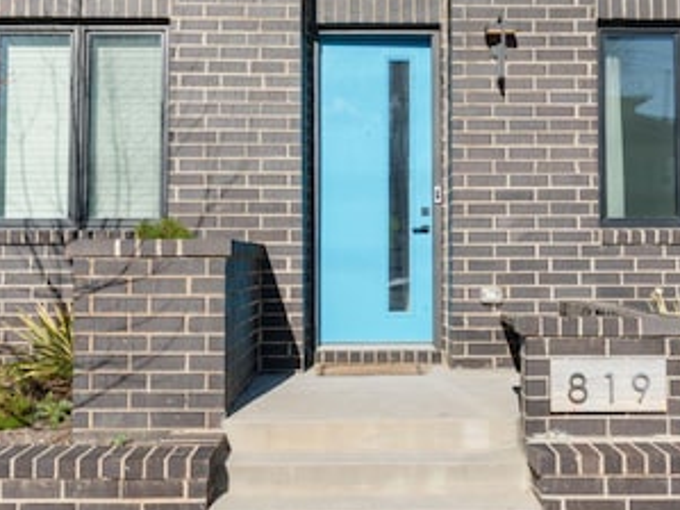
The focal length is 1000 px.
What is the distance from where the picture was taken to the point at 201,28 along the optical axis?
728 cm

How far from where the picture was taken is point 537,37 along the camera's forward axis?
7.19 m

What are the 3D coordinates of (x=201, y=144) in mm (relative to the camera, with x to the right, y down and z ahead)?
(-1009, -808, 7293)

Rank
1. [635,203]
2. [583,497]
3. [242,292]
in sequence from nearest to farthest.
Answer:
[583,497]
[242,292]
[635,203]

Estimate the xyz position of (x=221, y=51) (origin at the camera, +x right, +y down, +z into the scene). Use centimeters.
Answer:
(-87, -149, 727)

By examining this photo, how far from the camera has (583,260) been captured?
7203mm

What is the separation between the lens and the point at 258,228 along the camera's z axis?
23.8 ft

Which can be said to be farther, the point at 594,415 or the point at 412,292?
the point at 412,292

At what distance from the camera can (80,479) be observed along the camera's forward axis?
4.84 m

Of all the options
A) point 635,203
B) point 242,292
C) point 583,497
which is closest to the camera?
point 583,497

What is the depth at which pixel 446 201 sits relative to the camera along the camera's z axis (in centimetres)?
756

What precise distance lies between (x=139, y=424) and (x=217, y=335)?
61 centimetres

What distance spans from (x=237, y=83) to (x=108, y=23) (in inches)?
43.1

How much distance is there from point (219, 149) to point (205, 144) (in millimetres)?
106

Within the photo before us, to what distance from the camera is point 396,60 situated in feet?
25.2

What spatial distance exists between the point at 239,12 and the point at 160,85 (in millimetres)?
807

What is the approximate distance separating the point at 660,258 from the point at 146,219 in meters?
3.77

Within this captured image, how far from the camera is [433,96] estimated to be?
764 centimetres

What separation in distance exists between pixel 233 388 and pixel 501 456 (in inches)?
62.2

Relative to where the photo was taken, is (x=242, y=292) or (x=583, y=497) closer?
(x=583, y=497)

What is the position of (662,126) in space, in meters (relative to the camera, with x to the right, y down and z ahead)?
(2.43, -0.96, 7.37)

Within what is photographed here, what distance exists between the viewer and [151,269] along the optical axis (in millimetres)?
5383

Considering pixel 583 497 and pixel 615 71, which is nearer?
pixel 583 497
